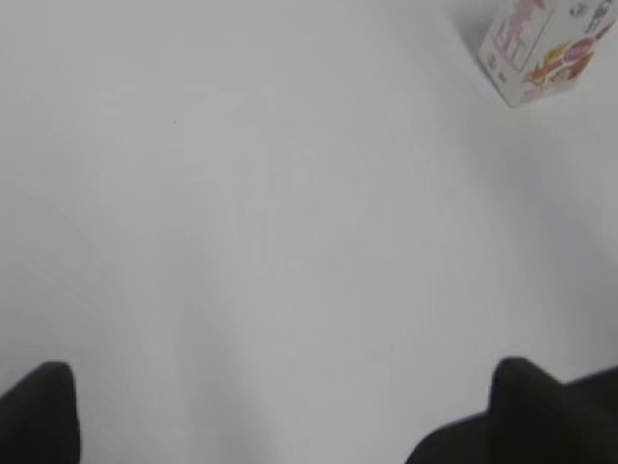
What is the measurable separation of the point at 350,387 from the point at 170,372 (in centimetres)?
9.1

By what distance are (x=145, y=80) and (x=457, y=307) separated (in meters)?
0.241

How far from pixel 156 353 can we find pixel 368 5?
29.1 centimetres

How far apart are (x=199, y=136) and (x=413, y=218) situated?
0.140 m

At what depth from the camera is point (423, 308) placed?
35.4 cm

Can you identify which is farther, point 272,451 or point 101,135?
point 101,135

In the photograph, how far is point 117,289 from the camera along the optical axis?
34.3cm

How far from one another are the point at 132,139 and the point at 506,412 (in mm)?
325

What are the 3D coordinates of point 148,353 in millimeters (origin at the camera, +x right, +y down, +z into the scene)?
(-82, 62, 327)

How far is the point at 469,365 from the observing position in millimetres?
341

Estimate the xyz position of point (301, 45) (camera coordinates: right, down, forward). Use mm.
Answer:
(-5, -129, 442)

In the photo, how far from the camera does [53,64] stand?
0.416m

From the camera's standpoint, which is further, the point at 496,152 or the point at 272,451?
the point at 496,152

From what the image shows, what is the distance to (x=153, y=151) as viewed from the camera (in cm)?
38.9

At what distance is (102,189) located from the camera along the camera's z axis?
0.372m

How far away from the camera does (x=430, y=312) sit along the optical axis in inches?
13.90

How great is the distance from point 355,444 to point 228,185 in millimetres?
162

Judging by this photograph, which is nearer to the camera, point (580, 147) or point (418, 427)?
point (418, 427)

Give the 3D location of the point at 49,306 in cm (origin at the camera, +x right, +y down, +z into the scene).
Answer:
(-13.7, 3.9, 33.4)

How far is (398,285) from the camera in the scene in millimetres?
360

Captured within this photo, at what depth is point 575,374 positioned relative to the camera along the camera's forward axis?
0.344 m
